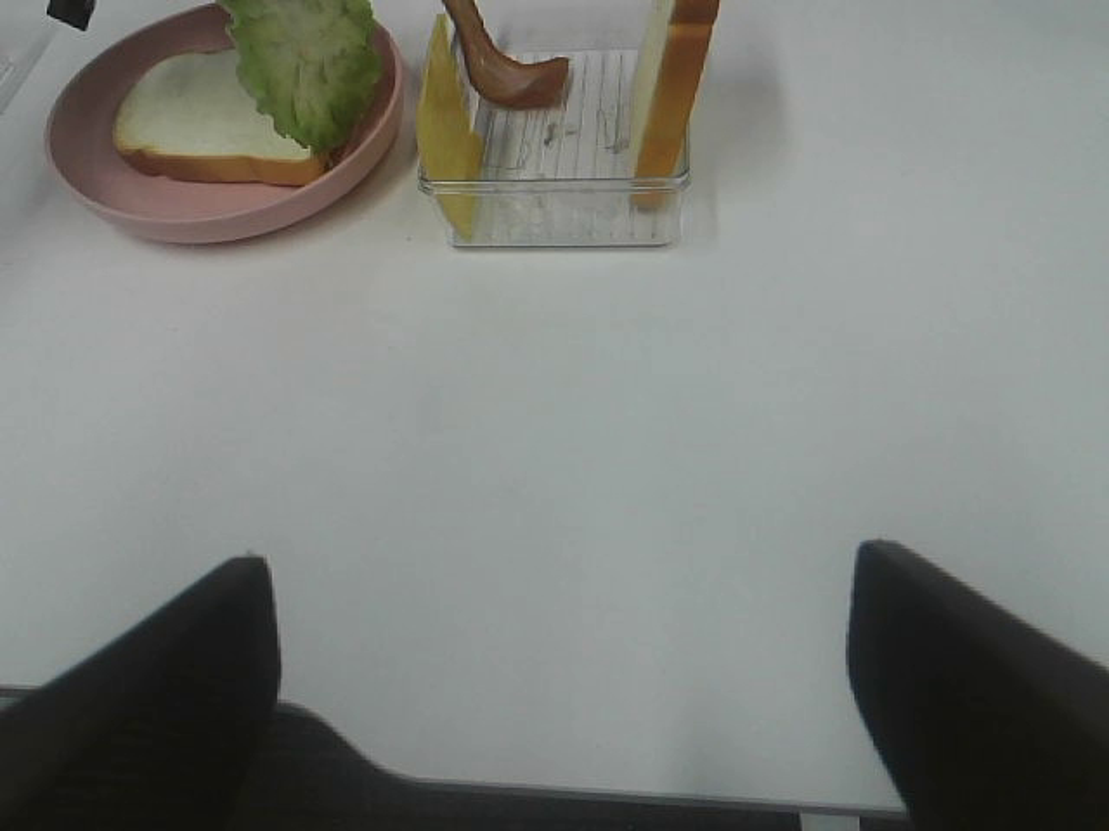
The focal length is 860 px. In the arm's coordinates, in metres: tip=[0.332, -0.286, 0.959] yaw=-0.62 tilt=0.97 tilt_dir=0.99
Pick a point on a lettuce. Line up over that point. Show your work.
Lettuce: pixel (309, 64)
Where the gripper would land: below the image
Offset right in the image ≈ -0.132 m
Offset up in the image ≈ 0.360 m
Image right, in the arm's axes = (cos(yaw), sin(yaw)) = (cos(-0.62), sin(-0.62)) = (0.814, -0.581)
Image up, in the arm's axes = (-sin(yaw), cos(yaw)) = (0.581, 0.814)
Move = offset right · image right + offset up · image up = -0.132 · (0.814, -0.581) + 0.360 · (0.581, 0.814) = (0.102, 0.370) m
New position = tip + move = (0.332, -0.286) + (0.102, 0.370) = (0.434, 0.084) m
Length of the move = √(0.102² + 0.370²) = 0.384 m
Lined up before moving (within 0.02 m)? 0.384 ≥ 0.02, so no
